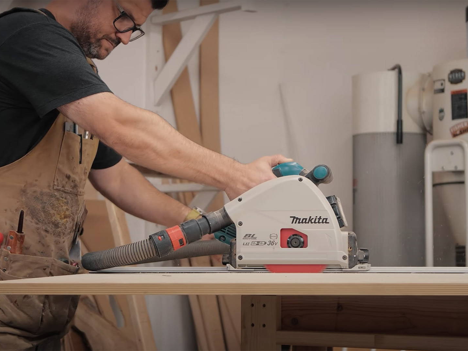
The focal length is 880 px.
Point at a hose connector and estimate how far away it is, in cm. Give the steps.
Pixel: (188, 231)
Endpoints: (155, 246), (228, 215)
Apparent span = sqrt((228 - 155)^2 + (246 - 215)^2) = 79 px
True span ≈ 18.4 cm
Depth = focal length * true span / apparent span = 880 * 18.4 / 79 = 205.0 cm
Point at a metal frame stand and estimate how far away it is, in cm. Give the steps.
Pixel: (448, 163)
Endpoints: (446, 140), (465, 265)
Apparent span = sqrt((465 - 446)^2 + (265 - 140)^2) = 126 px
True span ≈ 53.2 cm
Depth = focal length * true span / apparent span = 880 * 53.2 / 126 = 371.6 cm
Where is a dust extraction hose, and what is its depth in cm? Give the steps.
Pixel: (159, 243)
Endpoints: (84, 266), (231, 220)
Apparent span = sqrt((231 - 84)^2 + (266 - 220)^2) = 154 px
True span ≈ 36.3 cm
Depth = focal length * true span / apparent span = 880 * 36.3 / 154 = 207.4 cm
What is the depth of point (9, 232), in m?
2.260
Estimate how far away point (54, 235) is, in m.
2.359
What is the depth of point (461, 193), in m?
3.712
